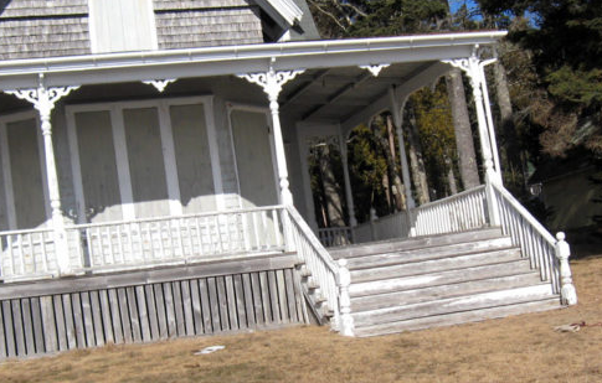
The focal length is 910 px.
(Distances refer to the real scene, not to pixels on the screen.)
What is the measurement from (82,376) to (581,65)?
1123 centimetres

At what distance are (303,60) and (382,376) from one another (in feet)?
21.0

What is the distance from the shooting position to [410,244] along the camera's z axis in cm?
1382

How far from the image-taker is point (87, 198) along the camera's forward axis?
596 inches

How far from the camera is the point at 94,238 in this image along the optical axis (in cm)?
1451

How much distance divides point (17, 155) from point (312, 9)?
1618cm

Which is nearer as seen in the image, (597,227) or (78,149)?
(78,149)

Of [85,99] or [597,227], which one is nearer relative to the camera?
[85,99]

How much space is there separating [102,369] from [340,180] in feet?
89.4

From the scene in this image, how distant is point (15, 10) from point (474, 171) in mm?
13396

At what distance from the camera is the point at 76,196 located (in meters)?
15.0

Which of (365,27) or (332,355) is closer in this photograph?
(332,355)

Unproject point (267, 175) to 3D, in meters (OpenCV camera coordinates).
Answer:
(-0.62, -0.30, 16.71)

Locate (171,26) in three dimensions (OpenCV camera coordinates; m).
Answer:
(-2.27, -2.90, 15.86)

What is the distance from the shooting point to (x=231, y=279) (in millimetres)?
13159

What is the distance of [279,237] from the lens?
45.3 ft

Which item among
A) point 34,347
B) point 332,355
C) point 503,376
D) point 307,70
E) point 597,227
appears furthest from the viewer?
point 597,227

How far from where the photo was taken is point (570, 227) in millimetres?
30211

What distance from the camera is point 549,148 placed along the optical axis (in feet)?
58.0

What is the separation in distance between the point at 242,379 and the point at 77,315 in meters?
4.19

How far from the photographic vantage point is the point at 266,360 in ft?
34.1

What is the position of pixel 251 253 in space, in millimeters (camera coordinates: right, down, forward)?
(-769, 960, 14128)

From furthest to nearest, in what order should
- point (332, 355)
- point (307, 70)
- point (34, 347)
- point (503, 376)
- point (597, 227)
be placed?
point (597, 227)
point (307, 70)
point (34, 347)
point (332, 355)
point (503, 376)
